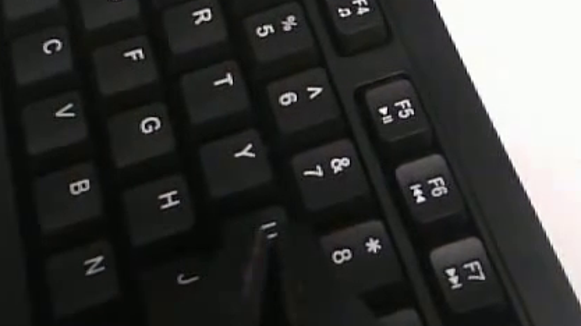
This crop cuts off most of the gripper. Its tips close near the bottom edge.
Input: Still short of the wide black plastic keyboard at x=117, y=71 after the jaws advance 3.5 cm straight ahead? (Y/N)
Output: Y
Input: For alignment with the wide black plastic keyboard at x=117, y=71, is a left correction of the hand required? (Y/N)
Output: Y
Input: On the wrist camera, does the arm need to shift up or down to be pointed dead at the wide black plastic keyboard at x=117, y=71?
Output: up
